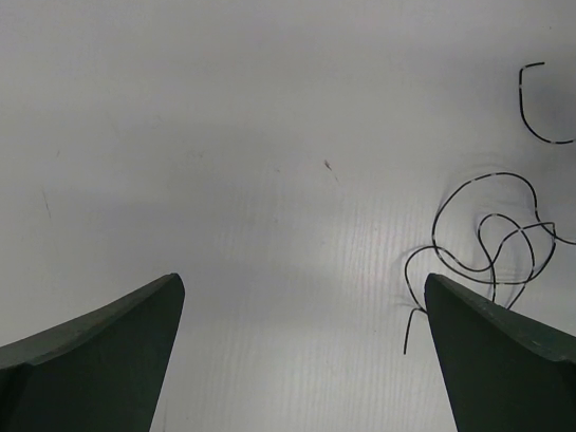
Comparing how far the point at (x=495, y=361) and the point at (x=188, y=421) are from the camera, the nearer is the point at (x=495, y=361).
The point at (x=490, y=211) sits 28 cm from the camera.
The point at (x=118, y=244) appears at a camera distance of 27 cm.
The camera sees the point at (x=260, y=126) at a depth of 28 cm.
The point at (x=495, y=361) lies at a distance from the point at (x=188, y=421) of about 24 cm.
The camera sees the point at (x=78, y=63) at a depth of 27 cm.
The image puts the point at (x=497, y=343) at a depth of 9 cm.
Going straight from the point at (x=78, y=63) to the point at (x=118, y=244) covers 12 cm.
